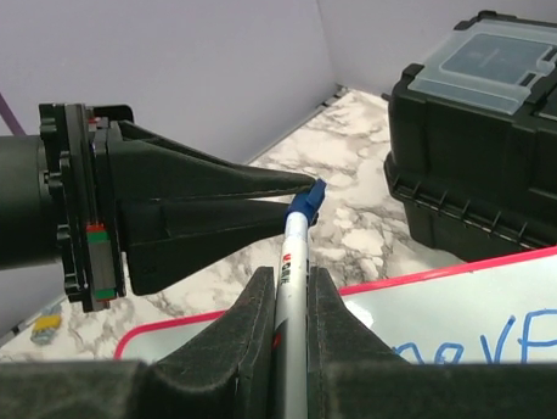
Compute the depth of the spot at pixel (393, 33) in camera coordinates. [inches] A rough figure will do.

The spot at pixel (393, 33) sits about 28 in away.

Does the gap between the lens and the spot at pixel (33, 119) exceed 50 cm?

Yes

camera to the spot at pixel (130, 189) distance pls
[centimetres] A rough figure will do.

The depth is 18 cm.

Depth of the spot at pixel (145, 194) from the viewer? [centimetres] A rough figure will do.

It's roughly 18 cm from the lens.

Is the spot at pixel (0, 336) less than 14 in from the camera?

No

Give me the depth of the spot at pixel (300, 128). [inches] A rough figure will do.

I'd say 32 in.

